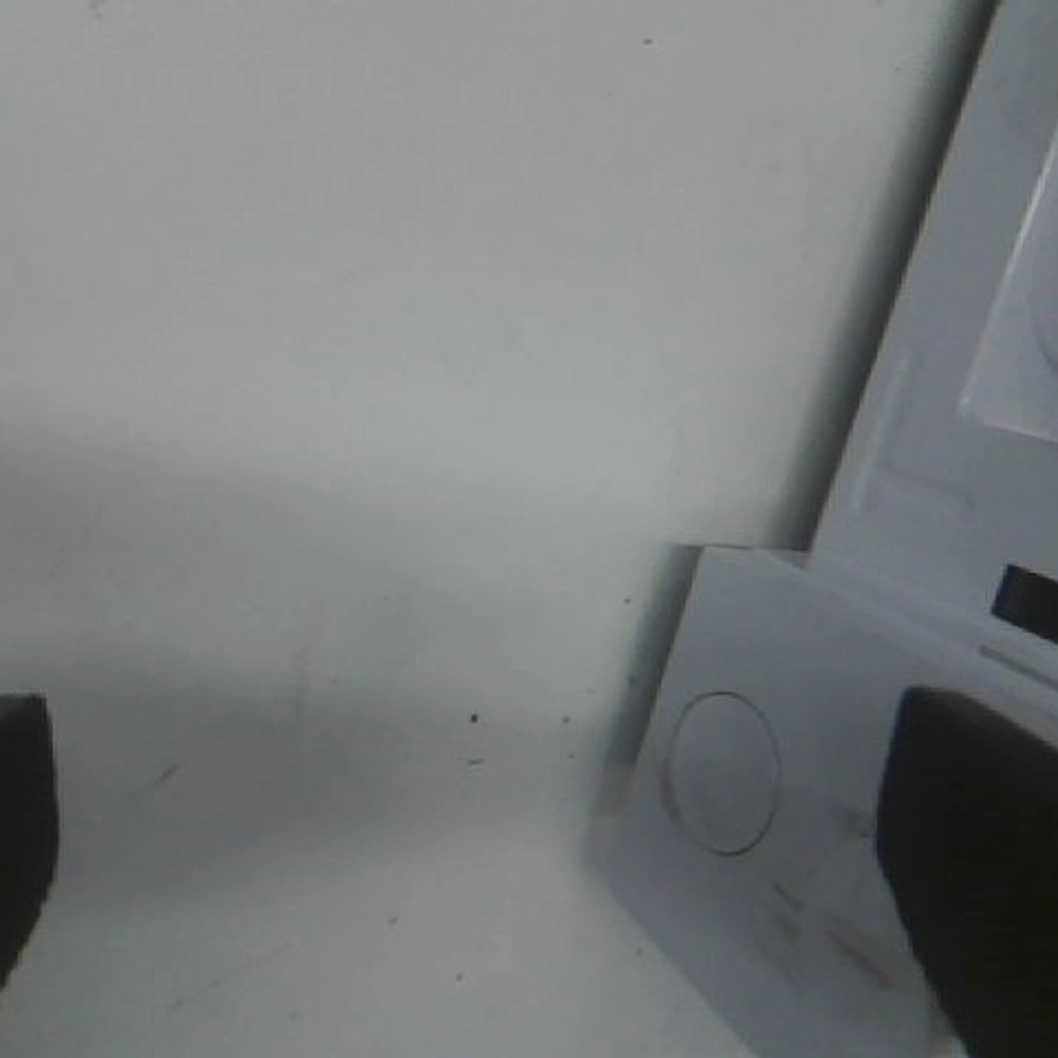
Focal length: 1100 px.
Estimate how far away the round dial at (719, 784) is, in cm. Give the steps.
Actual size ≈ 3.7 cm
Endpoints: (712, 852), (730, 692)
Apparent size = √((730 − 712)² + (852 − 692)²) = 161 px
Distance = focal length × actual size / apparent size = 1100 × 3.7 / 161 = 25.3 cm
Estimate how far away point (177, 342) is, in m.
0.224
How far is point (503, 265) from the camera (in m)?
0.251
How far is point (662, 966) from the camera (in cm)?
33.5
